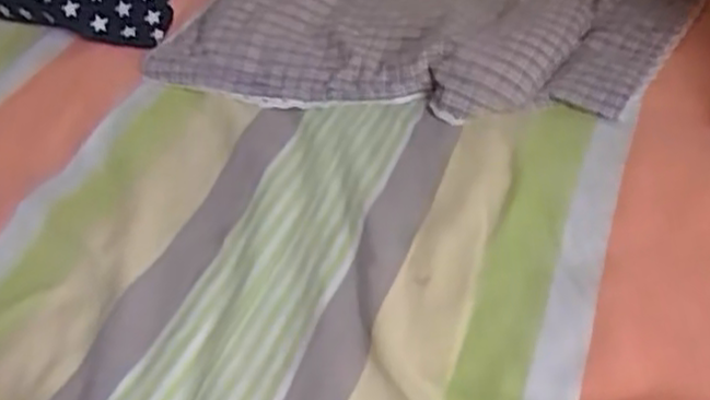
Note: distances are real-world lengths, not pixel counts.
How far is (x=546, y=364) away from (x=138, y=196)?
337mm

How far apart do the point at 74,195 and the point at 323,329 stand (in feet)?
0.831

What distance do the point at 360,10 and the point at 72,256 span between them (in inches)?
13.79

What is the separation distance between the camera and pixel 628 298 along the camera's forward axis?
0.527 metres

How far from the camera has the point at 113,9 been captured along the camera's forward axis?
0.857 m

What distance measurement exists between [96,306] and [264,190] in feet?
0.492

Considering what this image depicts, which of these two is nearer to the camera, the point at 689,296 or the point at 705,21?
the point at 689,296

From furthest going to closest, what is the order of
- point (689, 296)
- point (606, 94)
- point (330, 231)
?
point (606, 94)
point (330, 231)
point (689, 296)

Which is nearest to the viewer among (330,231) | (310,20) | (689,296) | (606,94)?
(689,296)

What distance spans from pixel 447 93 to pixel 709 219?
0.241 metres

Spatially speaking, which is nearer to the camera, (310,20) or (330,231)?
(330,231)

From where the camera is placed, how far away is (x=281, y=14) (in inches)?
31.32

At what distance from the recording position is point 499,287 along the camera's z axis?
0.553 metres

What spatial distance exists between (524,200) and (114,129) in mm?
347

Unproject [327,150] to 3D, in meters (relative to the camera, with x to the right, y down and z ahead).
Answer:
(-0.022, -0.041, 0.686)

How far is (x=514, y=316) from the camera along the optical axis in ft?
1.750

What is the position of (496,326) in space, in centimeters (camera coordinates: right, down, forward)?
(9.2, 8.2, 53.3)

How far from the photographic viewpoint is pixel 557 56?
2.318ft

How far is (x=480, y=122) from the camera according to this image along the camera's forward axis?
0.681 metres

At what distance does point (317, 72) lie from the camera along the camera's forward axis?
76.1cm

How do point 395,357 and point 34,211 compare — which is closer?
point 395,357

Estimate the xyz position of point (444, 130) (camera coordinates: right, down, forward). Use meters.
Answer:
(0.076, -0.059, 0.692)

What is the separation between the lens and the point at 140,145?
2.268ft
